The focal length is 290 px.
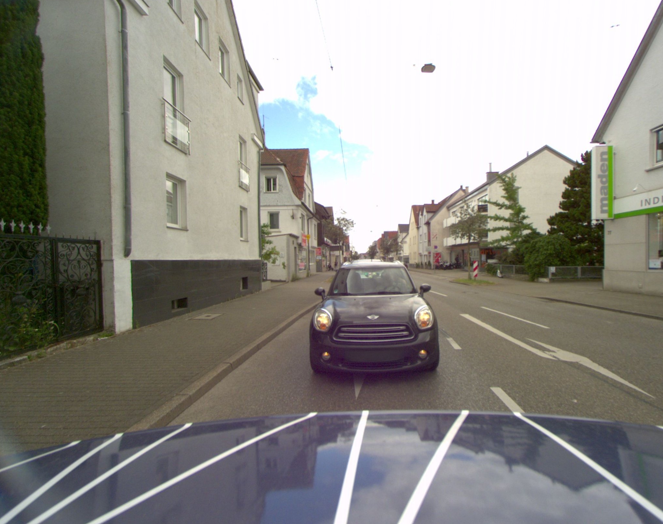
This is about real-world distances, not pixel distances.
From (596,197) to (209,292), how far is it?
15.5 m

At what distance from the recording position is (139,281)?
23.1 feet

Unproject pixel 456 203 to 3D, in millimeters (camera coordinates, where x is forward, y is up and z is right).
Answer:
(38578, 8066, 17312)

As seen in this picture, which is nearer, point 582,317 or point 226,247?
point 582,317

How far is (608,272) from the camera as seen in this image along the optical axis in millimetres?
11493

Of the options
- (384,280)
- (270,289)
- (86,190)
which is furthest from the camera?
(270,289)

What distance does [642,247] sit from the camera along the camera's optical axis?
9897 mm

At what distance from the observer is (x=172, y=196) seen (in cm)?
874

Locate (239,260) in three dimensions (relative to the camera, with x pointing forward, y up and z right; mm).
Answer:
(12422, 52, -3600)

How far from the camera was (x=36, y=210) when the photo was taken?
5308mm

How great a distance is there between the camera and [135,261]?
22.9 feet

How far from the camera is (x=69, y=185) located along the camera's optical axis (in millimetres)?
6313

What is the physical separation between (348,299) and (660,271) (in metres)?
12.3

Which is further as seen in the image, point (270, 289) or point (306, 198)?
point (306, 198)

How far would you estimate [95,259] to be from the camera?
20.4 feet

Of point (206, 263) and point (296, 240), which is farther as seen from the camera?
point (296, 240)

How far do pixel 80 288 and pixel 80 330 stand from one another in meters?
0.79

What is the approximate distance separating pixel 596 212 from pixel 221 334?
14.7 meters

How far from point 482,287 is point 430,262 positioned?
27.8m

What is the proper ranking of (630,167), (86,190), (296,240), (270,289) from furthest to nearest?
(296,240) > (270,289) > (630,167) > (86,190)

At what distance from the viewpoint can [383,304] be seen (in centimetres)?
439

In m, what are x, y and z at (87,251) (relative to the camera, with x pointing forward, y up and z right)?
(6.13, 0.19, -4.49)

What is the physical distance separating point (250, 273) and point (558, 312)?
11.8 meters
